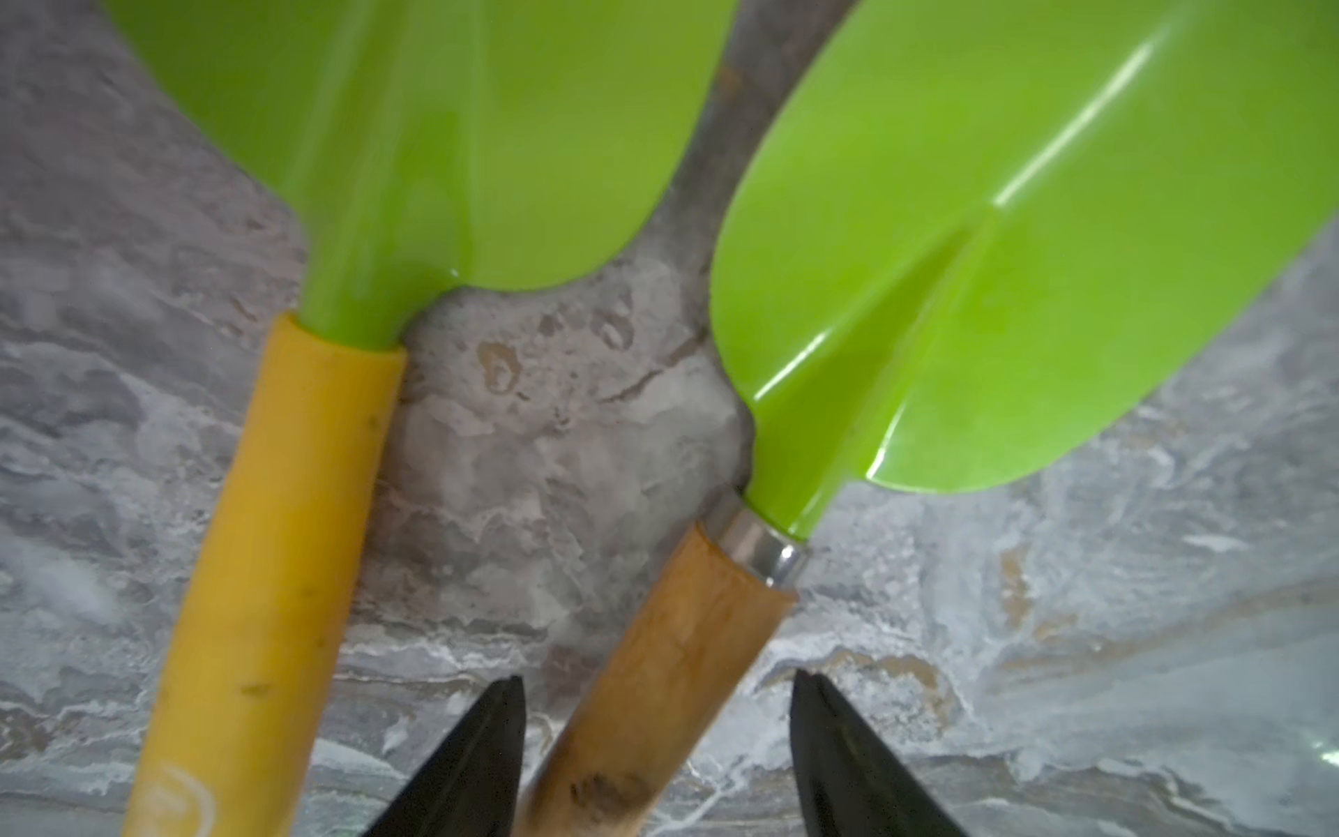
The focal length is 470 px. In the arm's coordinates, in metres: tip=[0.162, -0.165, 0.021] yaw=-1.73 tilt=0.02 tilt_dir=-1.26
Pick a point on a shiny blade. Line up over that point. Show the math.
Shiny blade: pixel (1014, 254)
Spot straight below the gripper: (657, 693)
Error right in the image: about 0.052 m
Error up in the image: about 0.078 m
Image right, in the arm's axes = (cos(yaw), sin(yaw)) = (cos(-1.73), sin(-1.73)) = (-0.159, -0.987)
Image up, in the arm's axes = (-sin(yaw), cos(yaw)) = (0.987, -0.159)
Move = error right * image right + error up * image up = 0.052 * (-0.159, -0.987) + 0.078 * (0.987, -0.159) = (0.069, -0.064) m
Target = tip + move = (0.162, -0.165) + (0.069, -0.064) = (0.231, -0.229) m
Length of the move = sqrt(0.069^2 + (-0.064)^2) = 0.094 m
Lined up already (within 0.02 m)? 0.094 >= 0.02, so no
